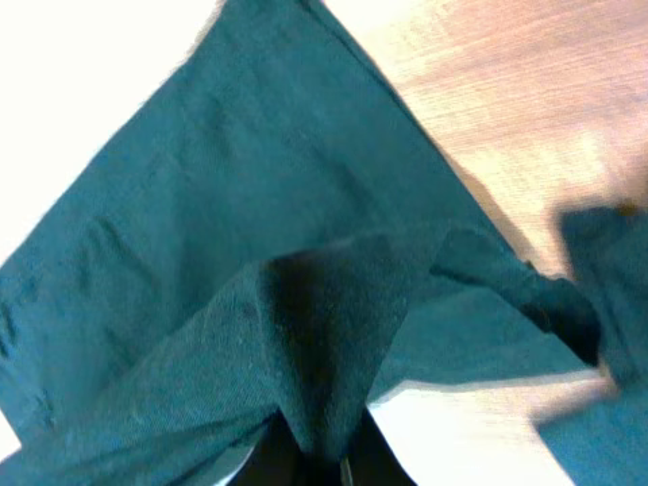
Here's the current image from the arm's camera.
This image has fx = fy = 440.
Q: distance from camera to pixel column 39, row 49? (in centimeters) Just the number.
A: 42.7
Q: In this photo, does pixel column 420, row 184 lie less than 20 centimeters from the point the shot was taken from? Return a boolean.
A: false
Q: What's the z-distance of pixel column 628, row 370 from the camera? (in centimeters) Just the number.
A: 24.4
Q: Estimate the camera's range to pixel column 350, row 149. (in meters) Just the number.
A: 0.310
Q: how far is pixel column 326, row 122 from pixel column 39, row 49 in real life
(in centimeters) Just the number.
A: 32.2
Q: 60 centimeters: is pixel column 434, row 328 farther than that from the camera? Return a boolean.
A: false
